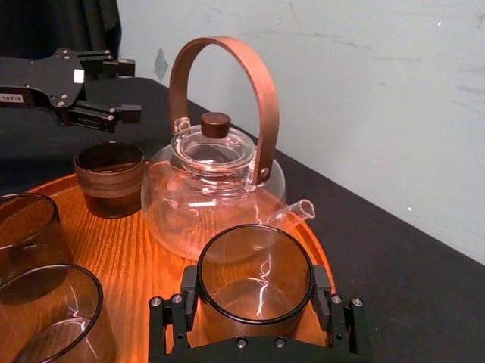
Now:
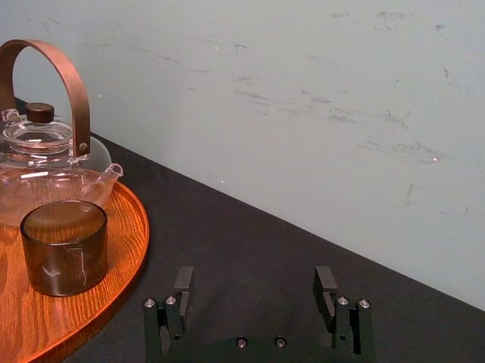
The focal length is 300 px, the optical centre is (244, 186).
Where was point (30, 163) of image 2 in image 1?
[203, 190]
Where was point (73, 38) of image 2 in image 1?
[235, 27]
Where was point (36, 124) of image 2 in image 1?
[210, 139]
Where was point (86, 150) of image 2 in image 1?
[267, 176]
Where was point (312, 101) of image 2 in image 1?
out of view
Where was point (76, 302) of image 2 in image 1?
out of view
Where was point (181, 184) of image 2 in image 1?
[352, 206]
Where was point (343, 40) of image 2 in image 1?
out of view
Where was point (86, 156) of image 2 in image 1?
[264, 182]
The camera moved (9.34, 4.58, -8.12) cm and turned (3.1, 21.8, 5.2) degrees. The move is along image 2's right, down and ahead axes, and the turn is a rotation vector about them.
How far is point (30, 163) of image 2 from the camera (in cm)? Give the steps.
In image 1: (203, 190)
Lens distortion: small
Corrected for the turn = (203, 190) rotated by (-3.1, -21.8, -5.2) degrees = (75, 218)
Disparity in y = 218 - 163 = 55 px
Pixels from centre = 218 - 186 = 32 px
Depth = (focal length × move down - pixels from centre × move ahead) / disparity = (300 × 4.58 - 32 × (-8.12)) / 55 = (1374 - (-259.84)) / 55 = 1633.84 / 55 = 29.7 cm
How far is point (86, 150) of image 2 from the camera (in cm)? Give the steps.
In image 1: (267, 176)
Lens distortion: small
Corrected for the turn = (267, 176) rotated by (-3.1, -21.8, -5.2) degrees = (150, 196)
Disparity in x = 150 - 86 = 64 px
Pixels from centre = 150 - 244 = -94 px
Depth = (focal length × move right - pixels from centre × move ahead) / disparity = (300 × 9.34 - (-94) × (-8.12)) / 64 = (2802 - 763.28) / 64 = 2038.72 / 64 = 31.9 cm
